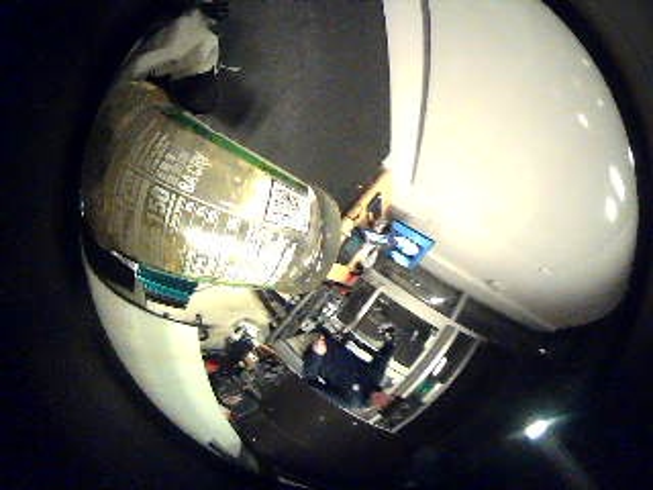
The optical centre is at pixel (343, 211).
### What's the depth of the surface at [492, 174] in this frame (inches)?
20.9 in.

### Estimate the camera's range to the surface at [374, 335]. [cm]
207.4 cm.

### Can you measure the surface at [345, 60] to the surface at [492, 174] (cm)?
71.2 cm.

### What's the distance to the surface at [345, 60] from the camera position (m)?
0.348 m.

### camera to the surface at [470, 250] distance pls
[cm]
99.9 cm.

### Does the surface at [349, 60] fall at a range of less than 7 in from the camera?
Nope.

